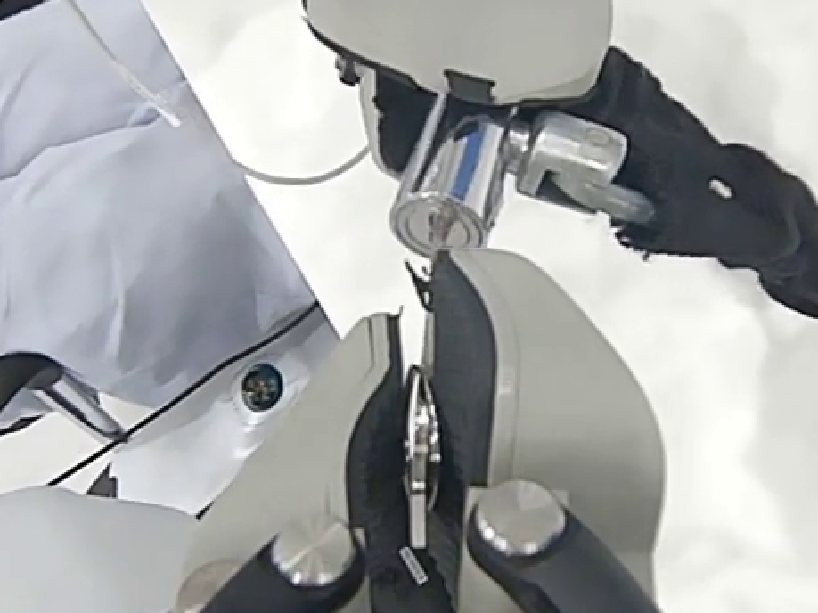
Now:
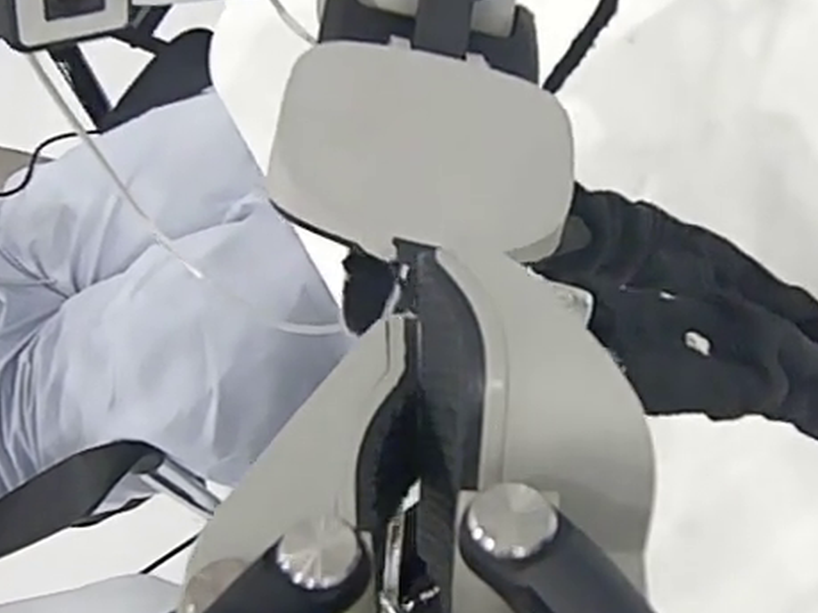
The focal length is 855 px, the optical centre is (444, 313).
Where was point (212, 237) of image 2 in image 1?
[116, 141]
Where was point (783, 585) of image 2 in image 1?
[714, 477]
